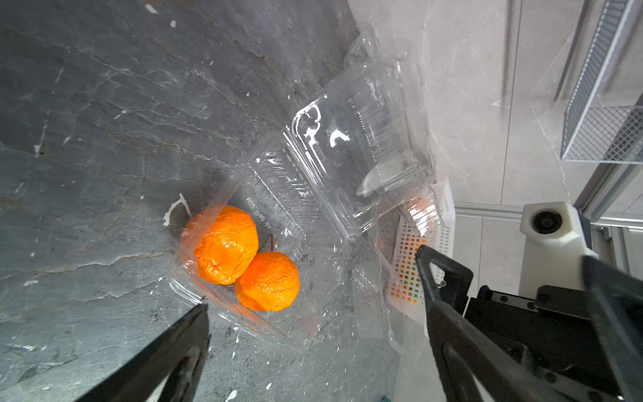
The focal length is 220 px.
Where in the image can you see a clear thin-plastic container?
[243,325]

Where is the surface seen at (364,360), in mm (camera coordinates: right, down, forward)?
(93, 328, 470)

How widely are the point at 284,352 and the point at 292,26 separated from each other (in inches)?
14.61

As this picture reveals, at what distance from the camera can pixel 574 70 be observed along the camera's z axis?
1.178 ft

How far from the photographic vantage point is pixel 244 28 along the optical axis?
217mm

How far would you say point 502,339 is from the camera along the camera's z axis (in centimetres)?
16.8

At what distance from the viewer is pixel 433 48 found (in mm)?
399

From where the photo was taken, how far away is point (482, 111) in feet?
1.556

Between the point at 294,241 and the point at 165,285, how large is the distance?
143mm

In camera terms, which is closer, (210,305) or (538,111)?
(210,305)

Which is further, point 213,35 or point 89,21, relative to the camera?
point 213,35

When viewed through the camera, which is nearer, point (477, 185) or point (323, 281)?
point (323, 281)

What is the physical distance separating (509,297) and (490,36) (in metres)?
0.374

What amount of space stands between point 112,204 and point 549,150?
2.444 feet

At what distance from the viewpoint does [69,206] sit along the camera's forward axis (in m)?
0.132

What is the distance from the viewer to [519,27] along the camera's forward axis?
1.103 ft

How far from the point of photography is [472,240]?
0.768 metres

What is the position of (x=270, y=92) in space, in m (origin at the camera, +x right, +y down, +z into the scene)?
(-0.054, -0.102, 0.245)
